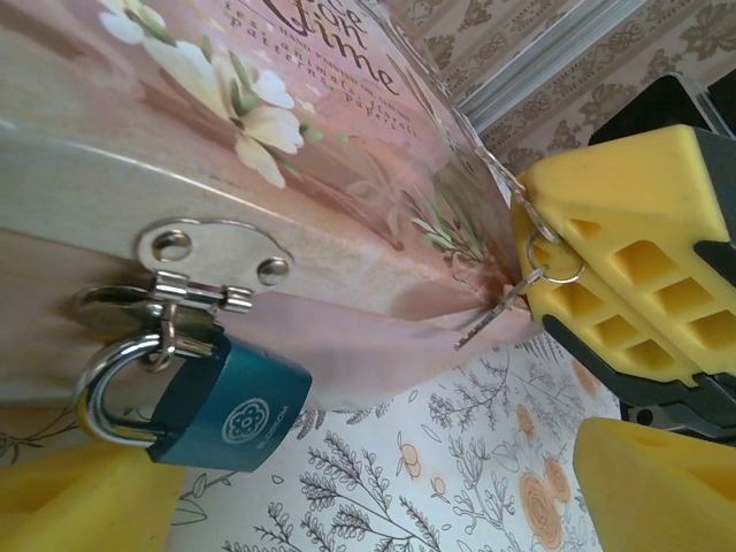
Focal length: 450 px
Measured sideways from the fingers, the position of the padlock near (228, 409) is 3 centimetres left.
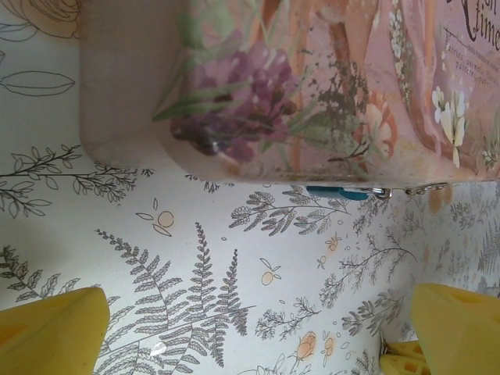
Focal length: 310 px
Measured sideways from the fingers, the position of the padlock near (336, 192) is 4 centimetres right.
